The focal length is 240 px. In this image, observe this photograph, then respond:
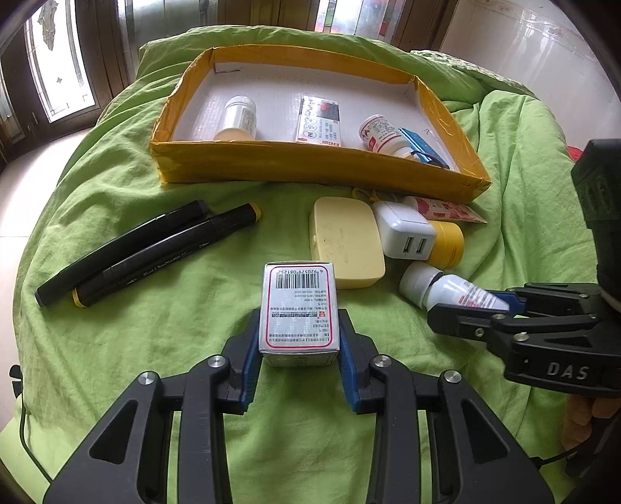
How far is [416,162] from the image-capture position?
158 mm

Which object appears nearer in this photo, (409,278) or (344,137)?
(409,278)

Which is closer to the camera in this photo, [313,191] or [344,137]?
[313,191]

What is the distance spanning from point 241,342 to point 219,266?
66 millimetres

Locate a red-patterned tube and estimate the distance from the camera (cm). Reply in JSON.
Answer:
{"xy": [446, 209], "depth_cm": 18.2}

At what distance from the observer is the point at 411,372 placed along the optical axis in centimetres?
7.4

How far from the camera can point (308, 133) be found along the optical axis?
16.0cm

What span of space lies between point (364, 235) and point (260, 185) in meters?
0.09

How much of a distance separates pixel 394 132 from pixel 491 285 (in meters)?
0.17

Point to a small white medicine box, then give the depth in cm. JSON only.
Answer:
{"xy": [299, 306], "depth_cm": 10.3}

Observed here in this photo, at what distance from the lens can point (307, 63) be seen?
0.845 feet

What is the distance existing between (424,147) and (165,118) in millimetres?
237

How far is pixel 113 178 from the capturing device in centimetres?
14.6

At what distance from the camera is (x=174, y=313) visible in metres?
0.12

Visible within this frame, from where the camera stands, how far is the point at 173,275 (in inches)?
5.29

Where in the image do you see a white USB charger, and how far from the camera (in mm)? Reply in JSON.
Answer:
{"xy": [406, 231], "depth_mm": 140}

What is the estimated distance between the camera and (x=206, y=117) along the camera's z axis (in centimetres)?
20.3

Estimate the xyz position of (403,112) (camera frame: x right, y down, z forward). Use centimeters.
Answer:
(14.3, -19.5, 26.3)

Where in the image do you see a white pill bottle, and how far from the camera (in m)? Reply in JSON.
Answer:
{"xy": [446, 291], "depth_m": 0.128}

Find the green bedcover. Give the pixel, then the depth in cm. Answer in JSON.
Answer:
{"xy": [194, 330], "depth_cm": 12.0}

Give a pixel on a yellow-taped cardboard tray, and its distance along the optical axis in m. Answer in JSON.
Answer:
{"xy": [311, 163], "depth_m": 0.160}

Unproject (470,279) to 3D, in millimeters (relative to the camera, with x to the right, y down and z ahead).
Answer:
(151, 21, 172)

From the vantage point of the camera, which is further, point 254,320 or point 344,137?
point 344,137
